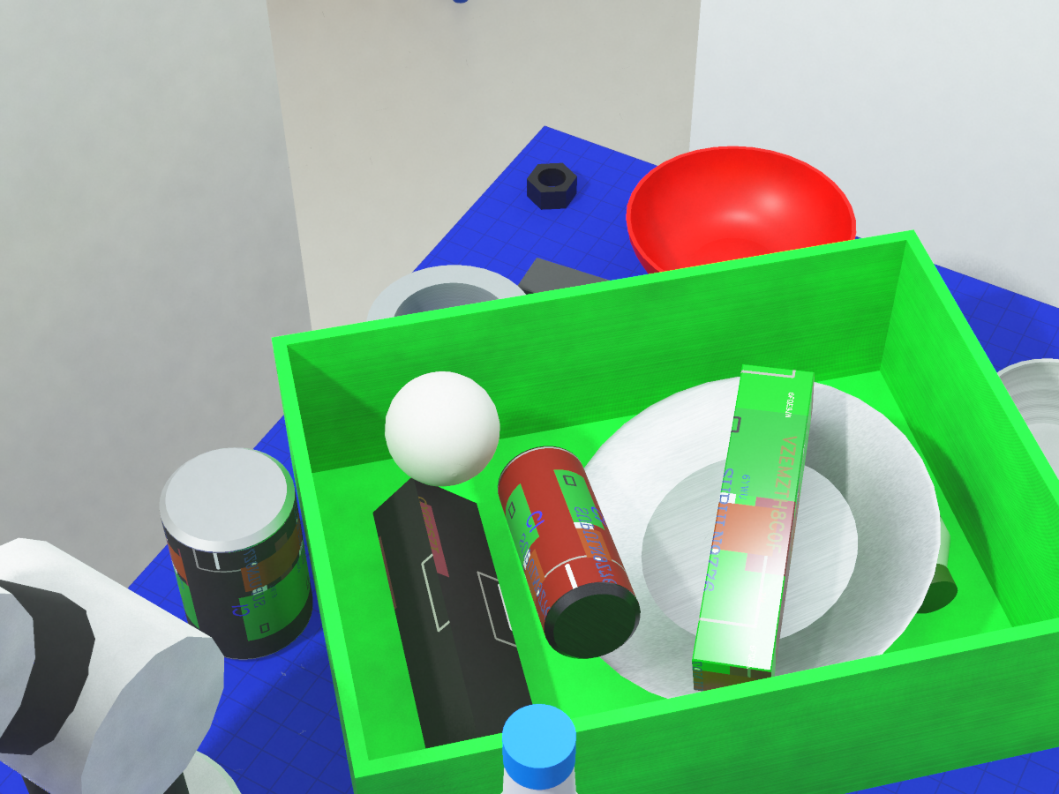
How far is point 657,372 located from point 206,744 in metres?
0.36

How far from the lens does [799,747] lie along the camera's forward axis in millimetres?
896

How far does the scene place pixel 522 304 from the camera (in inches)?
40.67

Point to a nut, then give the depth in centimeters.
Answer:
[548,179], 128.5 centimeters

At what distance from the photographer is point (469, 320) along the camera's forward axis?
3.387ft

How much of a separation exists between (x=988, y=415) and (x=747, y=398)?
138 millimetres

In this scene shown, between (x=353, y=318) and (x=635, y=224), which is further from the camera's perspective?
(x=353, y=318)

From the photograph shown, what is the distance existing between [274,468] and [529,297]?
0.19 m

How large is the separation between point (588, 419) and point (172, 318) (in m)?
0.50

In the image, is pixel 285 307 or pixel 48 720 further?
pixel 285 307

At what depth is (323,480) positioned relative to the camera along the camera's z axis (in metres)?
1.09

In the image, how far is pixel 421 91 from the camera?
2.77m

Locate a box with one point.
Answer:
[449,614]

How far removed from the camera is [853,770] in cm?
92.8

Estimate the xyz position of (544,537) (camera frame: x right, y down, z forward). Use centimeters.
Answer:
(0.8, 7.7, 95.2)

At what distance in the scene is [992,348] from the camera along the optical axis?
1174 millimetres

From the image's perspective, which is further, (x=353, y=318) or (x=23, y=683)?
(x=353, y=318)

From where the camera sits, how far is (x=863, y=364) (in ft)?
3.76

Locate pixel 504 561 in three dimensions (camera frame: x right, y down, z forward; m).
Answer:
(-0.015, 0.100, 1.050)
